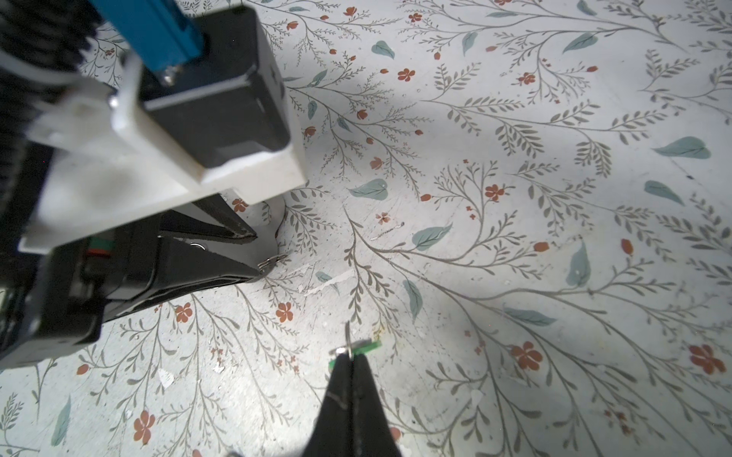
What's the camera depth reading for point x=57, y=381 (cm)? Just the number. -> 20.9
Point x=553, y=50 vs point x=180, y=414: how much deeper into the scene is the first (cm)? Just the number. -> 5.2
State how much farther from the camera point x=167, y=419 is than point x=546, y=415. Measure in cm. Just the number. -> 3.7
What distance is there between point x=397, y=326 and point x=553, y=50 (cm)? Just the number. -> 27.2
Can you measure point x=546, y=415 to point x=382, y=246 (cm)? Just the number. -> 13.4
